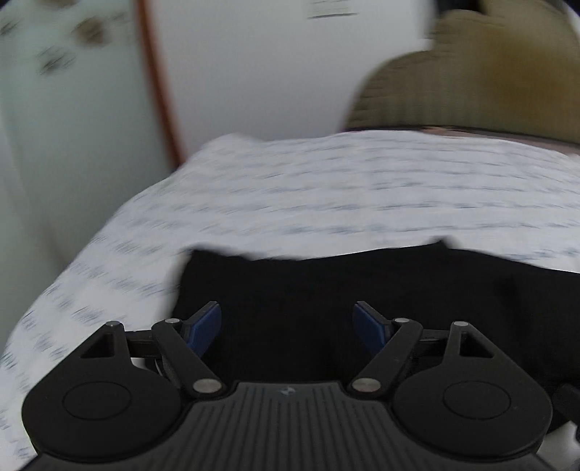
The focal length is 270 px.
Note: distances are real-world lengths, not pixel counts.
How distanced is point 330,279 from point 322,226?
0.379 feet

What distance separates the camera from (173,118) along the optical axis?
1.07 metres

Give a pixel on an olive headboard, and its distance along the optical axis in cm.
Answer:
(471, 79), 74.5 cm

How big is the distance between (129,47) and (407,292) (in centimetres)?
126.6

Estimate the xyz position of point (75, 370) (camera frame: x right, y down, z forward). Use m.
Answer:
(-0.061, 0.037, 0.053)

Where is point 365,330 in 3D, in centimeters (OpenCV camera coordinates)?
(3.6, 4.1, 11.9)

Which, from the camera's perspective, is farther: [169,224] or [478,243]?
[169,224]

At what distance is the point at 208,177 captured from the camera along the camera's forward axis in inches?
21.65

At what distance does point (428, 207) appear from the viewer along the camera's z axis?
35.9 centimetres

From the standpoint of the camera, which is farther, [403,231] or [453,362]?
[403,231]

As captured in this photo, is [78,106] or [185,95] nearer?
[78,106]

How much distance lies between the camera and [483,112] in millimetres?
819

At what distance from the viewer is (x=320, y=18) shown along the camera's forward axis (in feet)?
2.50

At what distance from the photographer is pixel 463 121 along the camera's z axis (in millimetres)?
867

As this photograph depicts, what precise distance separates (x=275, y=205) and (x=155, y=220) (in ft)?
0.67

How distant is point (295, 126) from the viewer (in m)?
1.04

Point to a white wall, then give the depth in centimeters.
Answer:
[254, 72], 93.1 centimeters

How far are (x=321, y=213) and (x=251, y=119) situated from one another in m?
0.84

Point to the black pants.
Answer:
[363,296]

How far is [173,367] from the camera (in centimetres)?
6.8
